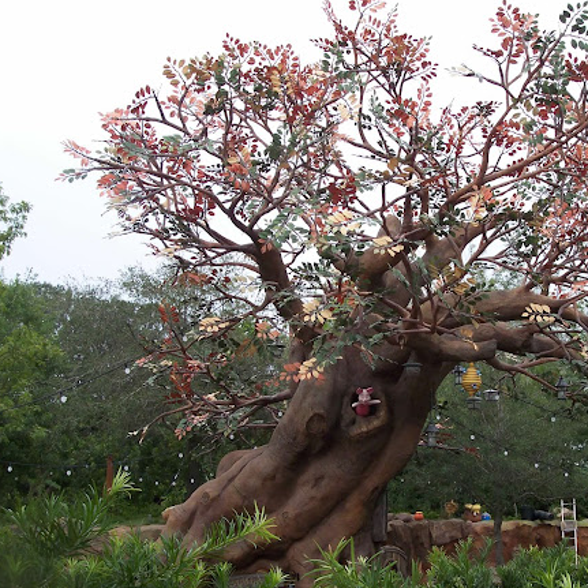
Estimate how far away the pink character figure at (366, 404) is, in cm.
731.6
